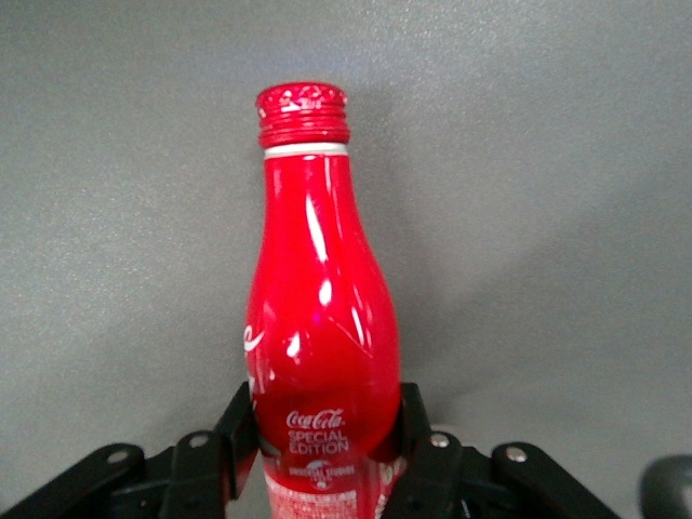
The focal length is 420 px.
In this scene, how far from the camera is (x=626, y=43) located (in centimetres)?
15.2

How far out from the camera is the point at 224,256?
16.3 cm

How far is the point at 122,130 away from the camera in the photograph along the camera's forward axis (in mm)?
156

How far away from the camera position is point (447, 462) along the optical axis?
0.096 metres

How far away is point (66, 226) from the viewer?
16.2 cm

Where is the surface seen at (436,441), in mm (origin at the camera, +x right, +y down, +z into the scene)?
(22, 46, 105)

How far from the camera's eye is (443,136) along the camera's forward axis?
15.7 cm

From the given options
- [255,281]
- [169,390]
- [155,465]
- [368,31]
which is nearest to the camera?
[155,465]

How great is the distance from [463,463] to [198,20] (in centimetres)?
16.8

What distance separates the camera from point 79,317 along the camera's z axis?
16.7cm

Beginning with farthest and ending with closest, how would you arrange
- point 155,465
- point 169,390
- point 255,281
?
point 169,390 > point 255,281 > point 155,465

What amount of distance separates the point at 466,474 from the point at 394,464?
0.139 feet

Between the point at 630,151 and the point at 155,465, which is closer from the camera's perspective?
the point at 155,465

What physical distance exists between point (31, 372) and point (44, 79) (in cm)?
11.7

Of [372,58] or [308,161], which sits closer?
[308,161]

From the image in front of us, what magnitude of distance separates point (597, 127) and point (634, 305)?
7.3cm

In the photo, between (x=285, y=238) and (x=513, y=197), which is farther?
(x=513, y=197)

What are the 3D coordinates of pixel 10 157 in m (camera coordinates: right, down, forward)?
(-0.130, -0.039, 0.158)

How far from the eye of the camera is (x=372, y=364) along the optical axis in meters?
0.122

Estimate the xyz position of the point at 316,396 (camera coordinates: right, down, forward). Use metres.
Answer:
(-0.010, 0.039, 0.119)

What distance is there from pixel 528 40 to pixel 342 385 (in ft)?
0.455

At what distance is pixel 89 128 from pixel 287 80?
77 mm

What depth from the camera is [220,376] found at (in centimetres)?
17.1
